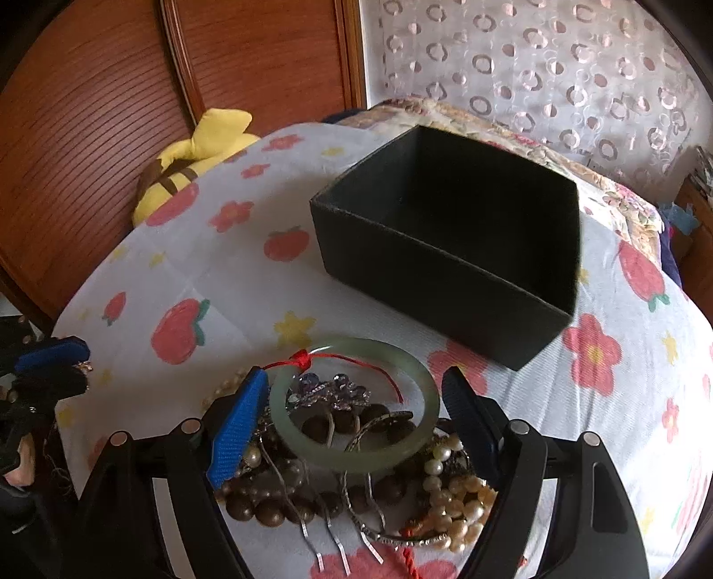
the surface at (240,95) → the surface at (395,173) length: 81.4 centimetres
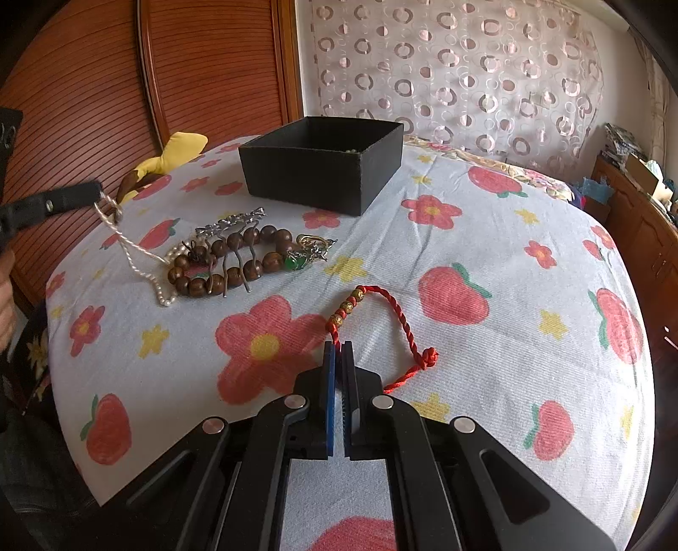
the surface at (362,109) → the surface at (301,244) length: 215.5 centimetres
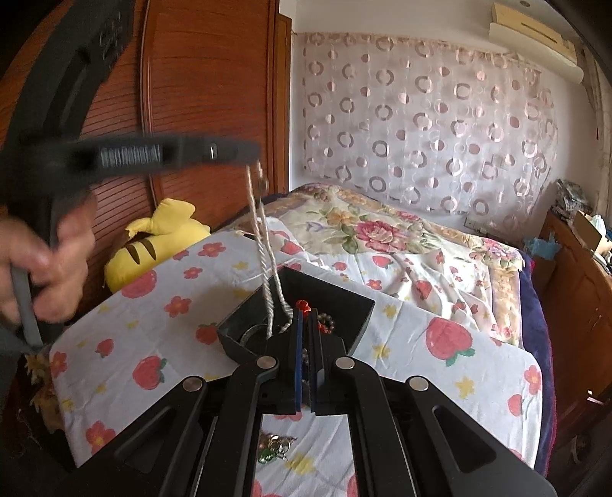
the surface at (131,270) → the surface at (485,150) length: 219.7 centimetres
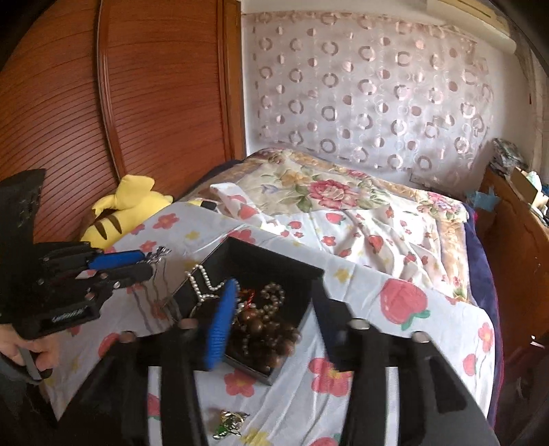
the surface at (455,243) → the surface at (362,215) length: 47.8 centimetres
